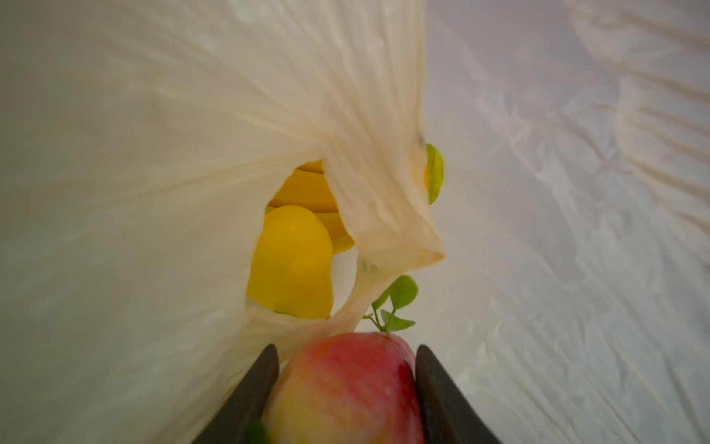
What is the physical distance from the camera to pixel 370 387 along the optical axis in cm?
7.3

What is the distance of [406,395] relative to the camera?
77mm

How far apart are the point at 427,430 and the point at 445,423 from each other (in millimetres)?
20

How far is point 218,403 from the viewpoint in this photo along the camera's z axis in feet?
0.486

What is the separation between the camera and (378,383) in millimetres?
74

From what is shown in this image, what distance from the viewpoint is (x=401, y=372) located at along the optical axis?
0.266 ft

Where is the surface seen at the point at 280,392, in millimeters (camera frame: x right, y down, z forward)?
(-21, 49, 75)

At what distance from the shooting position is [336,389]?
71 mm

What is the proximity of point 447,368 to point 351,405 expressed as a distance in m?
0.235

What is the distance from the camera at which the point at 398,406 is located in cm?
7.3

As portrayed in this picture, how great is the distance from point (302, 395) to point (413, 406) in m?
0.035

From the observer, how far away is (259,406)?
7.3cm

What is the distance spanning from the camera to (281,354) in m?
0.115

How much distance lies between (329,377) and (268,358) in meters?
0.025

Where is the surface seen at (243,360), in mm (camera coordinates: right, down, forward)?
(-60, 75, 141)

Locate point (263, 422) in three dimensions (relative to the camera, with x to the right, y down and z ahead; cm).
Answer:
(-2.5, 5.6, 7.4)
